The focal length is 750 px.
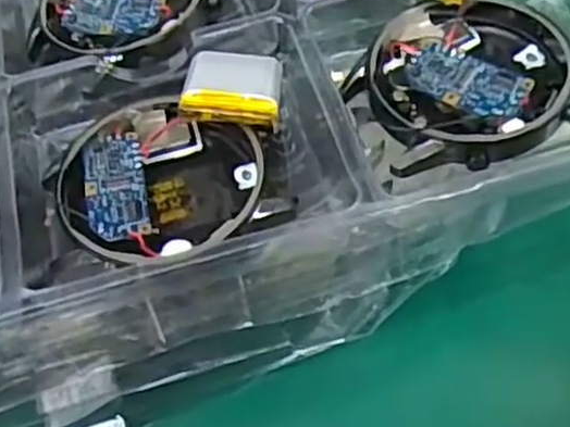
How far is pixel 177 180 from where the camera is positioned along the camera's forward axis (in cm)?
16.8

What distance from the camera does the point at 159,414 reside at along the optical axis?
194mm

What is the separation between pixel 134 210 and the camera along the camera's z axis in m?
0.151

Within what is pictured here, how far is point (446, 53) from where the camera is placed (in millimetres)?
170

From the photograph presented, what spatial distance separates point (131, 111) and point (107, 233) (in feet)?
0.114

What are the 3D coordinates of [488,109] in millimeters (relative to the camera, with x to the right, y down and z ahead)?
(44, -22, 161)

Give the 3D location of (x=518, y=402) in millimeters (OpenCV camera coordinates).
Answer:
(62, 50, 203)

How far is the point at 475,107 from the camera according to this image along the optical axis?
16.2cm

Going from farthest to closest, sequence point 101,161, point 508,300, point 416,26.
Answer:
1. point 508,300
2. point 416,26
3. point 101,161

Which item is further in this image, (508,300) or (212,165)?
(508,300)

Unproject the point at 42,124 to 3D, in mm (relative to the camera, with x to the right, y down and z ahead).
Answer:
(-59, -22, 181)

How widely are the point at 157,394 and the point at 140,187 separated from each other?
0.219ft

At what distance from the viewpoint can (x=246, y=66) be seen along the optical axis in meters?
0.170

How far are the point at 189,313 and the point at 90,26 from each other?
0.258 ft

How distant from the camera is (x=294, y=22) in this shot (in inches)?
6.83

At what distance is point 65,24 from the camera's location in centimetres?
18.9

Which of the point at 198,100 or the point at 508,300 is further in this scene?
the point at 508,300

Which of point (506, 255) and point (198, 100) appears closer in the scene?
point (198, 100)

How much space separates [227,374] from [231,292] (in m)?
0.039

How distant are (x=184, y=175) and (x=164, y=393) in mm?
63

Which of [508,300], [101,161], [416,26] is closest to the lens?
[101,161]

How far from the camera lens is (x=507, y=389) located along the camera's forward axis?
8.07 inches

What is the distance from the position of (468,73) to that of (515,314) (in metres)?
0.079
